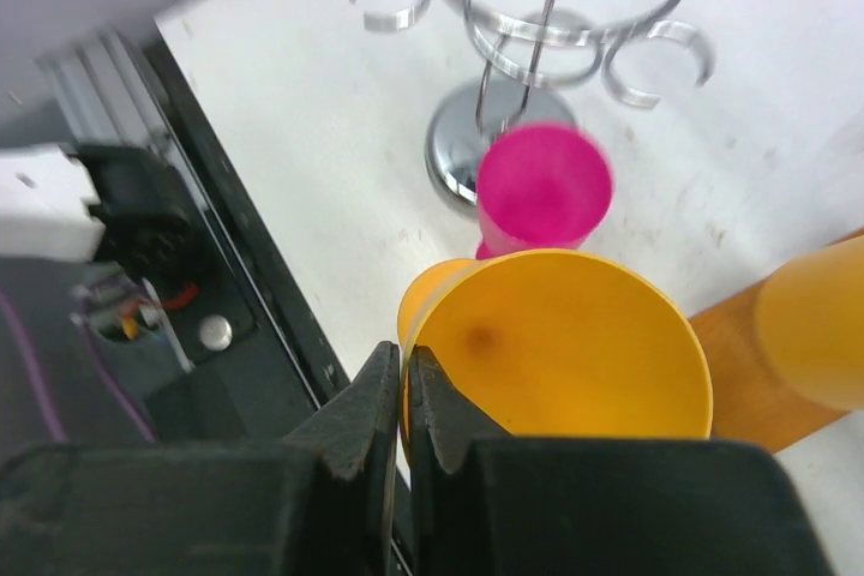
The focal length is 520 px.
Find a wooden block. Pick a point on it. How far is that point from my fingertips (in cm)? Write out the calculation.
Where the fingertips would meet: pixel (402, 351), depth: about 14.9 cm
Wooden block: pixel (765, 414), depth: about 40.9 cm
Forward = object depth - fingertip depth = 40.9 - 14.9 = 26.0 cm
Right of the fingertips: about 28.3 cm
Down from the fingertips: about 8.3 cm
Distance = sqrt(forward^2 + right^2 + down^2) = sqrt(26.0^2 + 28.3^2 + 8.3^2) = 39.3 cm
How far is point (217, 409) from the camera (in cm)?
46.3
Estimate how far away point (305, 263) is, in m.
0.493
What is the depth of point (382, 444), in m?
0.081
